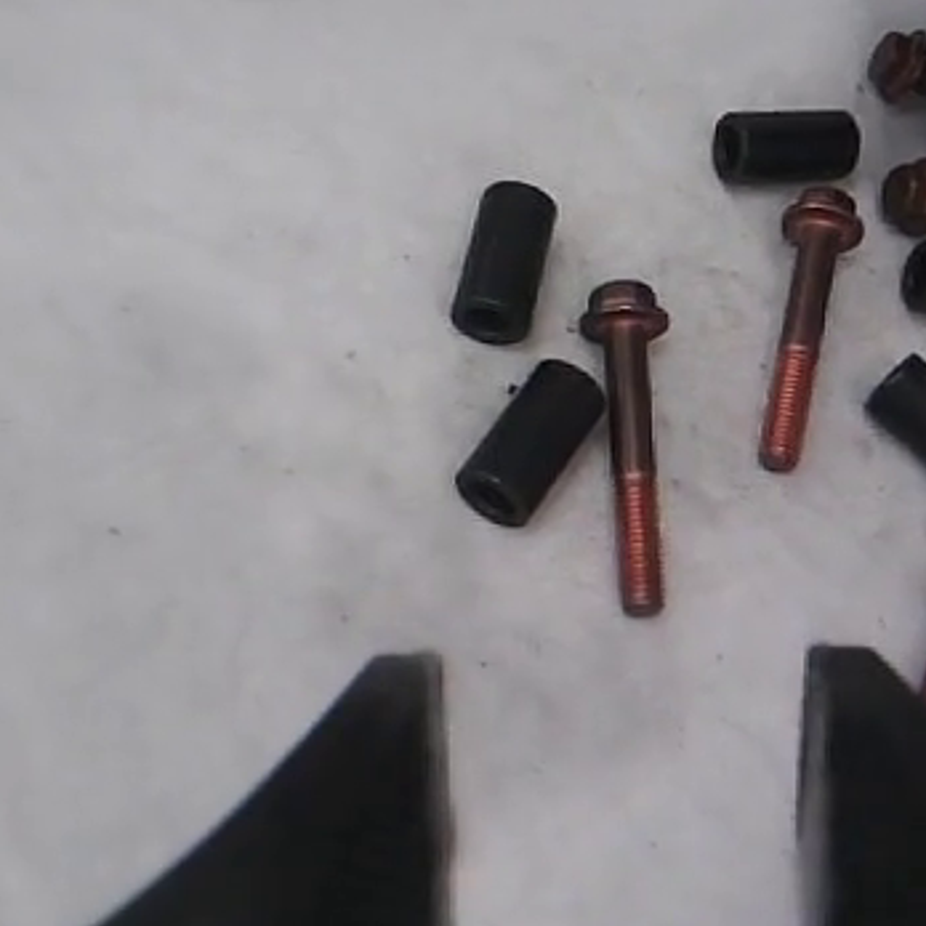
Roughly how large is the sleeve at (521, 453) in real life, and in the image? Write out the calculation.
Real size: about 3.7 cm
Opposite edges: (479, 514), (581, 371)
Size in the image = sqrt((581 - 479)^2 + (514 - 371)^2) = 176 px
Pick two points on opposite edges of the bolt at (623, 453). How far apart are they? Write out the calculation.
Real size: about 7.2 cm
Opposite edges: (623, 280), (623, 610)
Size in the image = 610 - 280 = 330 px
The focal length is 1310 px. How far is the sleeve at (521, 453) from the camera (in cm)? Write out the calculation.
Distance = focal length * real size / size in the image = 1310 * 3.7 / 176 = 27.5 cm
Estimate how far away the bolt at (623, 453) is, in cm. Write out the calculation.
Distance = focal length * real size / size in the image = 1310 * 7.2 / 330 = 28.6 cm
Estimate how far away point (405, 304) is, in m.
0.284
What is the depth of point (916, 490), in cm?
30.0
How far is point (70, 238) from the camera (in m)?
0.268
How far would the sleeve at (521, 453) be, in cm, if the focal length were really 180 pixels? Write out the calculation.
Distance = focal length * real size / size in the image = 180 * 3.7 / 176 = 3.8 cm
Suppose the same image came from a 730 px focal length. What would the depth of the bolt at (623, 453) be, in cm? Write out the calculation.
Distance = focal length * real size / size in the image = 730 * 7.2 / 330 = 15.9 cm
